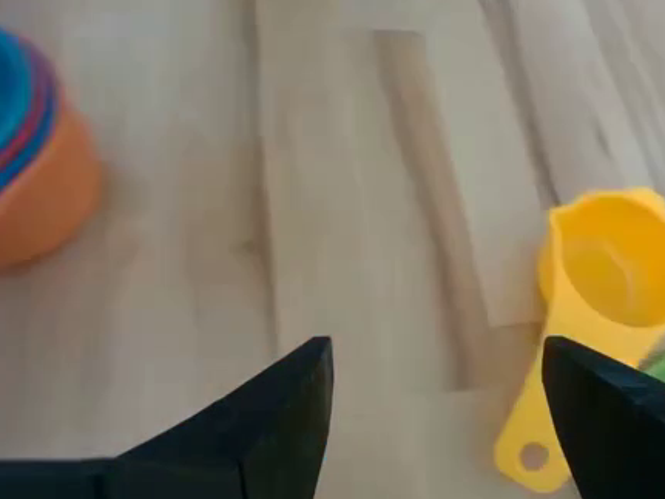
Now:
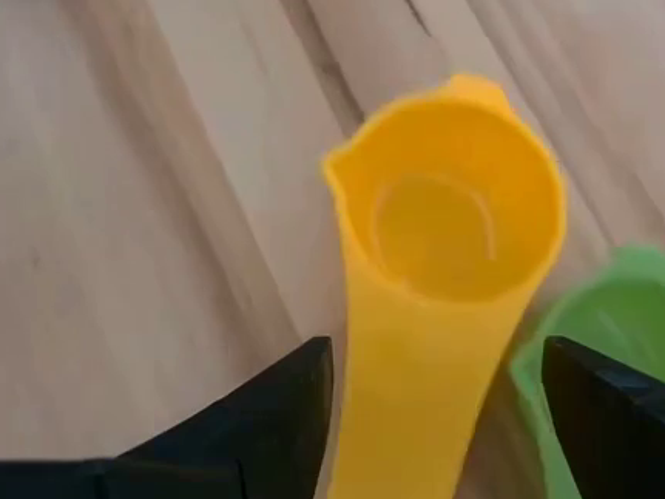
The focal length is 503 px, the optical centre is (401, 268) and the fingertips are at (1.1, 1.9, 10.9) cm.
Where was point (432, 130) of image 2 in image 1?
[613, 214]
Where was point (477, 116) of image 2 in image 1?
[644, 213]
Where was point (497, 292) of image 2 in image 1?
[640, 326]
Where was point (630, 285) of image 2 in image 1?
out of view
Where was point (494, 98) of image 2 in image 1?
[660, 205]
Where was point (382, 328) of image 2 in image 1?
[572, 323]
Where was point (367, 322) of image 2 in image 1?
[564, 317]
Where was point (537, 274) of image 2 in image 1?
out of view
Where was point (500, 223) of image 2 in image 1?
[642, 289]
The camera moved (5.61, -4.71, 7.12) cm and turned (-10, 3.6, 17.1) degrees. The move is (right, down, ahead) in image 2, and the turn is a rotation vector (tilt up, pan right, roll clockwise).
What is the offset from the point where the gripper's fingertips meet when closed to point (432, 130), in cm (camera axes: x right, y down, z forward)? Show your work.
Same point in image 1: (613, 214)
Lens distortion: small
Without the rotation = (613, 214) rotated by (10, -3.6, -17.1) degrees = (547, 68)
Shift in x = 547 - 432 = 115 px
Pixels from centre = 547 - 401 = 146 px
Depth = (focal length · move right - pixels from centre · move ahead) / shift = (503 · 5.61 - 146 · 7.12) / 115 = (2821.83 - 1039.52) / 115 = 1782.31 / 115 = 15.5 cm
Right of the camera = (x - centre x) · depth / focal length = (432 - 401) · 15.5 / 503 = 1.0 cm
Down from the camera = (y - centre y) · depth / focal length = (130 - 268) · 15.5 / 503 = -4.3 cm
Offset = (right, down, depth) - fingertips = (1.0, -4.3, 15.5) - (1.1, 1.9, 10.9) = (-0.1, -6.2, 4.6) cm
If I closed now, would that point be between the fingertips? no
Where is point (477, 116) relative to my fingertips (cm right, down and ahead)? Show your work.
Same point in image 1: (644, 213)
Lens distortion: small
Without the rotation = (644, 213) rotated by (10, -3.6, -17.1) degrees = (577, 58)
Shift in x = 577 - 477 = 100 px
Pixels from centre = 577 - 401 = 176 px
Depth = (focal length · move right - pixels from centre · move ahead) / shift = (503 · 5.61 - 176 · 7.12) / 100 = (2821.83 - 1253.12) / 100 = 1568.71 / 100 = 15.7 cm
Right of the camera = (x - centre x) · depth / focal length = (477 - 401) · 15.7 / 503 = 2.4 cm
Down from the camera = (y - centre y) · depth / focal length = (116 - 268) · 15.7 / 503 = -4.7 cm
Offset = (right, down, depth) - fingertips = (2.4, -4.7, 15.7) - (1.1, 1.9, 10.9) = (1.3, -6.6, 4.8) cm
If I closed now, would that point be between the fingertips? no
